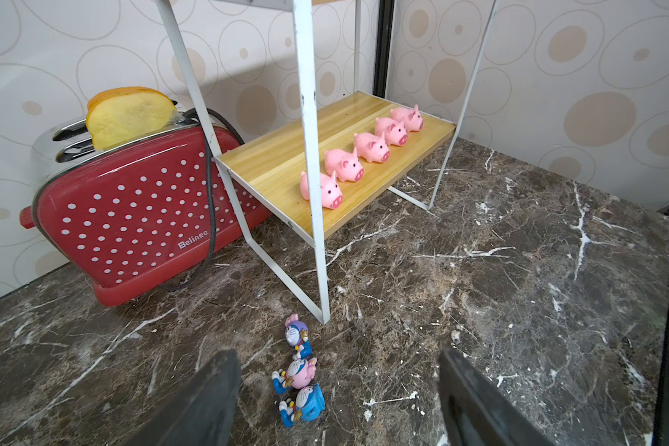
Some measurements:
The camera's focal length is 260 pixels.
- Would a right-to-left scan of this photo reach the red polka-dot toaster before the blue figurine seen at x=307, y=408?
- no
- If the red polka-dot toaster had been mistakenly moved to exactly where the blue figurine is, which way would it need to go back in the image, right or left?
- left
